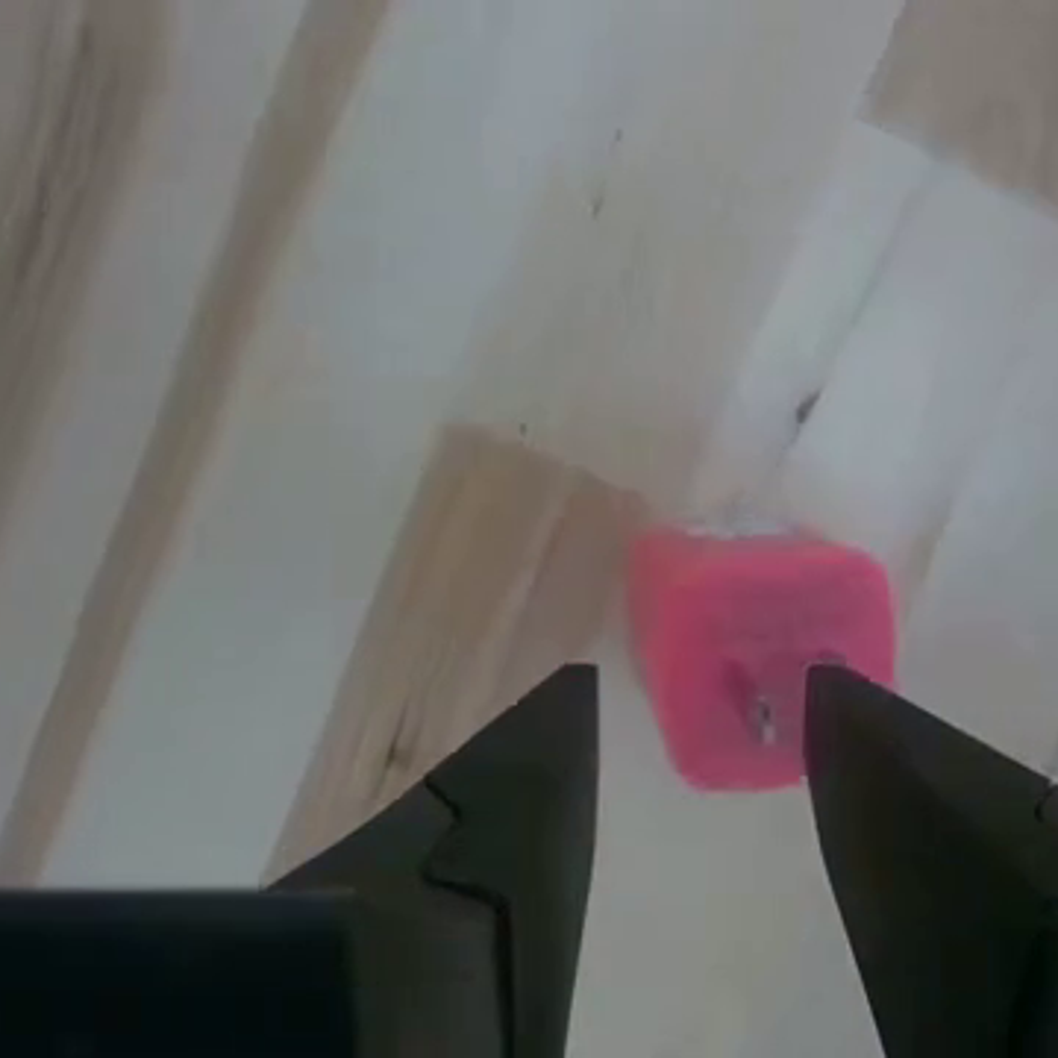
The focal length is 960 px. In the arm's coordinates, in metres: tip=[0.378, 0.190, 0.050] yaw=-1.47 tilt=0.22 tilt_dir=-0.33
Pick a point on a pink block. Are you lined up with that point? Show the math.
Pink block: pixel (759, 653)
Where the gripper would land: (678, 643)
Gap right in the picture ~ 0.012 m
Gap up in the picture ~ -0.002 m
Picture right, in the arm's axes = (cos(yaw), sin(yaw)) = (cos(-1.47), sin(-1.47)) = (0.101, -0.995)
Picture up, in the arm's axes = (-sin(yaw), cos(yaw)) = (0.995, 0.101)
Move = gap right * picture right + gap up * picture up = 0.012 * (0.101, -0.995) + (-0.002) * (0.995, 0.101) = (-0.001, -0.012) m
New position = tip + move = (0.378, 0.190) + (-0.001, -0.012) = (0.377, 0.178) m
Length of the move = sqrt((-0.001)**2 + (-0.012)**2) = 0.012 m
Lined up (within 0.02 m)? 0.012 < 0.02, so yes
